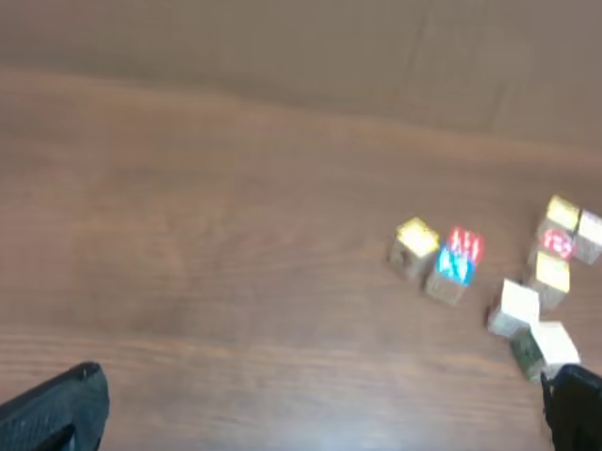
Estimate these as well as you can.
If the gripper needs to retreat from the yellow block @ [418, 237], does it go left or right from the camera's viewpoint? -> Left
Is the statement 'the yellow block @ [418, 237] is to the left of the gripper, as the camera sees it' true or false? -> False
